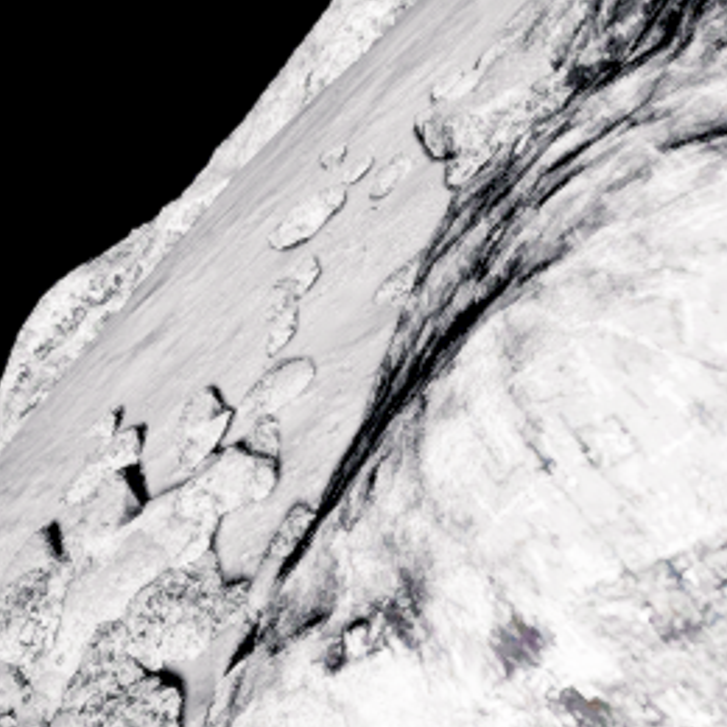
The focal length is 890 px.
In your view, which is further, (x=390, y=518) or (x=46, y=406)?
(x=46, y=406)

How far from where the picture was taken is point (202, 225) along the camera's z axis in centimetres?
1874

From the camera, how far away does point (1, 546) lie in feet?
43.0

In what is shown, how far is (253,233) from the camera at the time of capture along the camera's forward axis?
14557 millimetres

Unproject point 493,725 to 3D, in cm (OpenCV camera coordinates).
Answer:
(66, 192, 483)

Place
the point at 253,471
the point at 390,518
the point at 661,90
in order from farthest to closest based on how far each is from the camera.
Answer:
the point at 253,471
the point at 661,90
the point at 390,518

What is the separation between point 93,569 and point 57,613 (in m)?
0.65

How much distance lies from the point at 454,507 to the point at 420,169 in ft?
24.1

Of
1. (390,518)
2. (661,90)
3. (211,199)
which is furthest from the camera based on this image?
(211,199)

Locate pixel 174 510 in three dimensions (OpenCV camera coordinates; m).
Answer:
(-2.03, 1.55, 9.27)

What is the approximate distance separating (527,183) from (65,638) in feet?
21.1

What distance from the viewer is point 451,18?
1476 centimetres

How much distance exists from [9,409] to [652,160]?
19.7 m

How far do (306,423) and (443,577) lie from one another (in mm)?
4464

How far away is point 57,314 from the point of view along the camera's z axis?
23.2 m

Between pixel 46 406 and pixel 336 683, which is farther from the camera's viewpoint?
pixel 46 406

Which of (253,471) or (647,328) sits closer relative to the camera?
(647,328)

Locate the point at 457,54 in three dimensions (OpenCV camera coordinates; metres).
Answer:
(1.30, -4.55, 13.49)

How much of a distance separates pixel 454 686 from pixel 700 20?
4846mm

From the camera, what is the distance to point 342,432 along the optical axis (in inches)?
347

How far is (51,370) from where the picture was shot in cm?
2192

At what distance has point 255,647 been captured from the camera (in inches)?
245

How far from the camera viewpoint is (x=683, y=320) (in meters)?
4.56
